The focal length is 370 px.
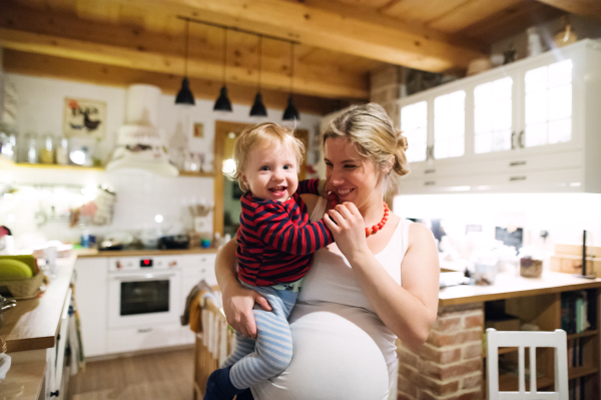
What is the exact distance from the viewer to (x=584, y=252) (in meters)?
2.50

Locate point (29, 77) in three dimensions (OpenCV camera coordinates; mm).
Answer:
(-2877, -1298, 3959)

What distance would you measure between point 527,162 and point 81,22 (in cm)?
390

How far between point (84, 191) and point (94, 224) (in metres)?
0.37

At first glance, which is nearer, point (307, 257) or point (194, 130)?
point (307, 257)

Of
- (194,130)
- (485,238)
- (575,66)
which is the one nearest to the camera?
(575,66)

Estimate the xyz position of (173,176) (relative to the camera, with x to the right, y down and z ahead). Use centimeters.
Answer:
(-153, -28, 451)

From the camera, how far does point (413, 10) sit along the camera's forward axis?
2959 mm

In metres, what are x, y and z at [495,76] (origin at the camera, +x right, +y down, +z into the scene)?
(1.50, -0.95, 2.87)

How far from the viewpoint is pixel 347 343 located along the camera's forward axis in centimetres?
98

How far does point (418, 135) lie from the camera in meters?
3.63

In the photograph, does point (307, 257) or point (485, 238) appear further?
point (485, 238)

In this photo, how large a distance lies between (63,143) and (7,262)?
2716 mm

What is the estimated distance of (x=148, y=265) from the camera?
3.75 metres

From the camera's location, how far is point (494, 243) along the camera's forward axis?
2.85 metres

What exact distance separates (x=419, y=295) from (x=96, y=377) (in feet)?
11.1

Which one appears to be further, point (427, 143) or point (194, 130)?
point (194, 130)

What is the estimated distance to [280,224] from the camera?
1002mm

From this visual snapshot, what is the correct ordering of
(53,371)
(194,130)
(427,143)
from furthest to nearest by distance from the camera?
(194,130) → (427,143) → (53,371)

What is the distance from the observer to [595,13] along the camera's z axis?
8.25 feet

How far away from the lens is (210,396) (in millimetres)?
1115

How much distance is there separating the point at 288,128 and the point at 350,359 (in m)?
0.70

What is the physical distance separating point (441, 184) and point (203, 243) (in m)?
2.65
